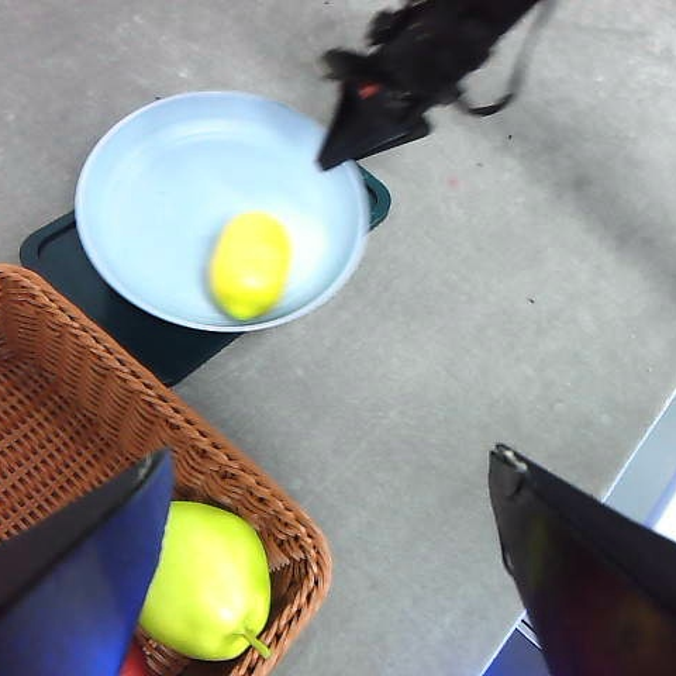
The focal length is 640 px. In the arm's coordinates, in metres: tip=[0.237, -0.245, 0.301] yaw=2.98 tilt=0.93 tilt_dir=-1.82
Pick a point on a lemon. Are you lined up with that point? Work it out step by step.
Lemon: pixel (249, 264)
Where the gripper would land if it went straight down: (286, 633)
Error right in the picture ≈ -0.032 m
Error up in the picture ≈ 0.234 m
Picture right, in the arm's axes = (cos(yaw), sin(yaw)) = (cos(2.98), sin(2.98)) = (-0.987, 0.161)
Picture up, in the arm's axes = (-sin(yaw), cos(yaw)) = (-0.161, -0.987)
Move = error right * picture right + error up * picture up = -0.032 * (-0.987, 0.161) + 0.234 * (-0.161, -0.987) = (-0.006, -0.236) m
Target = tip + move = (0.237, -0.245) + (-0.006, -0.236) = (0.231, -0.481) m
Length of the move = sqrt((-0.006)^2 + (-0.236)^2) = 0.236 m
Lined up (within 0.02 m)? 0.236 >= 0.02, so no
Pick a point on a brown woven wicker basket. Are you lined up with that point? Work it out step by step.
Brown woven wicker basket: pixel (0, 423)
Where the gripper would land if it went straight down: (286, 633)
Error right in the picture ≈ -0.183 m
Error up in the picture ≈ 0.127 m
Picture right, in the arm's axes = (cos(yaw), sin(yaw)) = (cos(2.98), sin(2.98)) = (-0.987, 0.161)
Picture up, in the arm's axes = (-sin(yaw), cos(yaw)) = (-0.161, -0.987)
Move = error right * picture right + error up * picture up = -0.183 * (-0.987, 0.161) + 0.127 * (-0.161, -0.987) = (0.160, -0.155) m
Target = tip + move = (0.237, -0.245) + (0.160, -0.155) = (0.397, -0.400) m
Length of the move = sqrt(0.160^2 + (-0.155)^2) = 0.223 m
Lined up (within 0.02 m)? 0.223 >= 0.02, so no
